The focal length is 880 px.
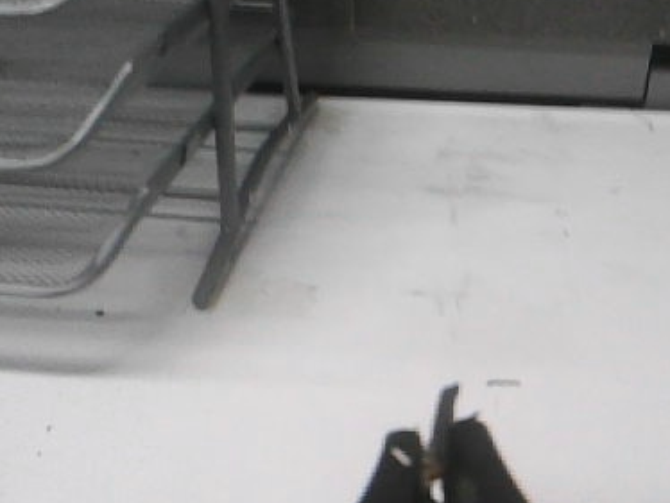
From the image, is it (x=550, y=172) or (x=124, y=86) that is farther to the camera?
(x=550, y=172)

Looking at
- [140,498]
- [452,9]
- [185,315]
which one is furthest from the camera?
[452,9]

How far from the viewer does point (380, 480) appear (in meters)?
0.097

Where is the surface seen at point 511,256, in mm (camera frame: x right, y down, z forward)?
(99, 3, 487)

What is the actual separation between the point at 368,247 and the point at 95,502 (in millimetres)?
213

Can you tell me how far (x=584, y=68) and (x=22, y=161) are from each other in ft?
1.445

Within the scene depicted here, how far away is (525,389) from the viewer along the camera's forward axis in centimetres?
38.7

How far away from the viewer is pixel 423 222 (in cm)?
52.2

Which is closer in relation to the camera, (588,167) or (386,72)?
(588,167)

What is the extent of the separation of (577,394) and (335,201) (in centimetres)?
22.0

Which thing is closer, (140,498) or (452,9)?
(140,498)

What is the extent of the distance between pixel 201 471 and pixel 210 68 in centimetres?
24.6

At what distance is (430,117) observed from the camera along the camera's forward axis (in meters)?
0.662

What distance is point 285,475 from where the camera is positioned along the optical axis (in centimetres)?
34.9

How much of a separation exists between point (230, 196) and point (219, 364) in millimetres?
108

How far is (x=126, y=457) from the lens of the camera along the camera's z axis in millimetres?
362

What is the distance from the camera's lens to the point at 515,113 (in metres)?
0.667

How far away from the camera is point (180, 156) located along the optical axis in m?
0.436

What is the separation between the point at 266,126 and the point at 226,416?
0.886 ft

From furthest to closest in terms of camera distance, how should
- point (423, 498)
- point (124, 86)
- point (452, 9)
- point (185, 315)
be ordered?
point (452, 9) > point (185, 315) > point (124, 86) > point (423, 498)

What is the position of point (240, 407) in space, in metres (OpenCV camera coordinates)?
(-0.040, 0.067, 0.385)

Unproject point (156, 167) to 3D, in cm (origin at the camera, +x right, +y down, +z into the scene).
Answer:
(-8.2, -3.9, 42.1)

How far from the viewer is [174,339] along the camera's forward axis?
1.412ft
